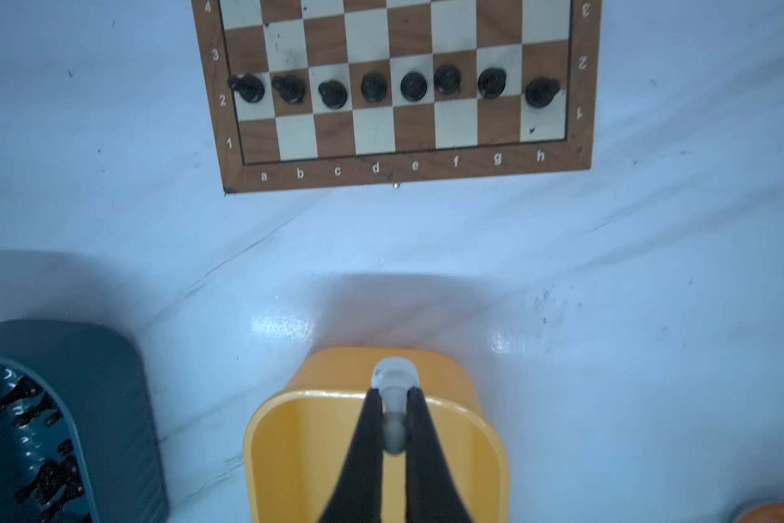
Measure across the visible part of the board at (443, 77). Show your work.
Physical span ≈ 23.9 cm
Edges: (204, 77), (596, 77)
Span in pixels = 596 − 204 = 392 px
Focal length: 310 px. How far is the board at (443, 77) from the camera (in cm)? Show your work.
Depth = focal length × physical span ÷ span in pixels = 310 × 23.9 ÷ 392 = 18.9 cm
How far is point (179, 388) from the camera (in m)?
0.276
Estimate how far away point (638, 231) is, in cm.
20.9
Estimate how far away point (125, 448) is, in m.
0.250
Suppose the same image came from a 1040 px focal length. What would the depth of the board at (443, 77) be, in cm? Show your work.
Depth = focal length × physical span ÷ span in pixels = 1040 × 23.9 ÷ 392 = 63.4 cm
